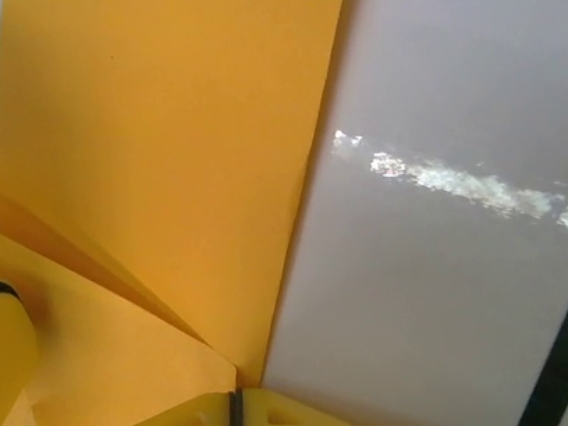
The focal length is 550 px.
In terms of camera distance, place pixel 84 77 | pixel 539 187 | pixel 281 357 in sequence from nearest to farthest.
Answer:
1. pixel 539 187
2. pixel 281 357
3. pixel 84 77

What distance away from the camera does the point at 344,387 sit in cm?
8.6

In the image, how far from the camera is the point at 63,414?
0.409 feet

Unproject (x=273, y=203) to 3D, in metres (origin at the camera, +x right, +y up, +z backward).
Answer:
(-0.002, 0.001, -0.090)

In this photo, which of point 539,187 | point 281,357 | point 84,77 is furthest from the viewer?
point 84,77

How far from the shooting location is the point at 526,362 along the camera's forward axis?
2.82 inches

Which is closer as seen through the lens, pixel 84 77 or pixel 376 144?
pixel 376 144

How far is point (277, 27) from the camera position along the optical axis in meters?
0.088

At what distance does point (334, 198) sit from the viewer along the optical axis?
0.085 meters

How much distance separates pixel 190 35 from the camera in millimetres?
98

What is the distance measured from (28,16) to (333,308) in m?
0.099

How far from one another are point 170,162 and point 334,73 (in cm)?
3.6

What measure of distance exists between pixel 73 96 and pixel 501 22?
0.086 meters

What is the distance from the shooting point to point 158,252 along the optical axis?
105 millimetres

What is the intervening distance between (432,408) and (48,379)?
3.65 inches

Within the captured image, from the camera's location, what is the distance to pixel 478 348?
0.075 metres

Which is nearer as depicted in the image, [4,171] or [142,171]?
[142,171]

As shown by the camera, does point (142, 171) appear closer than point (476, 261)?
No

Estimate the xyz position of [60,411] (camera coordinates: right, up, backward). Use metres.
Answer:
(-0.053, -0.047, -0.125)

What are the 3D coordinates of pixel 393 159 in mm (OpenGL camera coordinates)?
(15, 8, -80)

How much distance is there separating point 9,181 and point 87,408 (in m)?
0.059

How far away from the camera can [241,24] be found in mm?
92
